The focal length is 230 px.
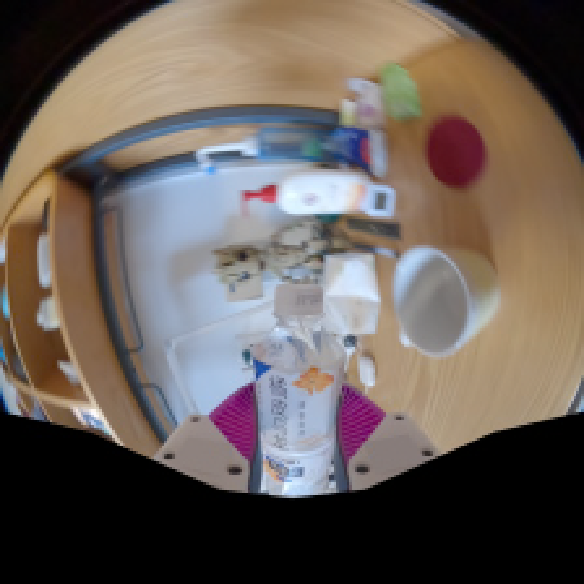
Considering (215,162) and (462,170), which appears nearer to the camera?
(462,170)

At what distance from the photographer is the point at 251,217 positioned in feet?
1.649

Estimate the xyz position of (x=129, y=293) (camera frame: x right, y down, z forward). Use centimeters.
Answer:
(-39.5, 0.6, 44.2)

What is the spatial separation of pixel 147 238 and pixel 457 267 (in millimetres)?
561

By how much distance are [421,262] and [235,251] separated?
0.909ft

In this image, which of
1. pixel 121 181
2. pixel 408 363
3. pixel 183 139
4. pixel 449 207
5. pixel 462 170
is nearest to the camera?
pixel 462 170

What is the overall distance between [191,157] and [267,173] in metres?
0.187

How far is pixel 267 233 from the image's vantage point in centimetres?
51.8

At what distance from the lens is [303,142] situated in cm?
37.7

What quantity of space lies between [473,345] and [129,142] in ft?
1.789

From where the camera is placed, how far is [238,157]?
1.441 ft

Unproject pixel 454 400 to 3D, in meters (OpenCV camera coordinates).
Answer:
(0.203, 0.138, 0.204)

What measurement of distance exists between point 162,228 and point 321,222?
0.357 meters

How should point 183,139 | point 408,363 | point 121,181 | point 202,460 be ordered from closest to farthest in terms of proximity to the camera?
point 202,460 < point 408,363 < point 183,139 < point 121,181

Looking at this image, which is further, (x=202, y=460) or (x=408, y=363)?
(x=408, y=363)

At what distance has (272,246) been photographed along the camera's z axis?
386 mm

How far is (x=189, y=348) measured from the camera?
1.663ft

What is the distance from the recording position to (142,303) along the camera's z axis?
18.05 inches

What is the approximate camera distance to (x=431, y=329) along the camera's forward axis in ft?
0.594

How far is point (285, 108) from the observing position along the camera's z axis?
28.2 cm

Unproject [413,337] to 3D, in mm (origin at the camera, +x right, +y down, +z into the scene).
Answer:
(109, 43, 183)

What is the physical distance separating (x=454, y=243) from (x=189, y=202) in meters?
0.512

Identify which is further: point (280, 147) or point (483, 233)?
point (280, 147)
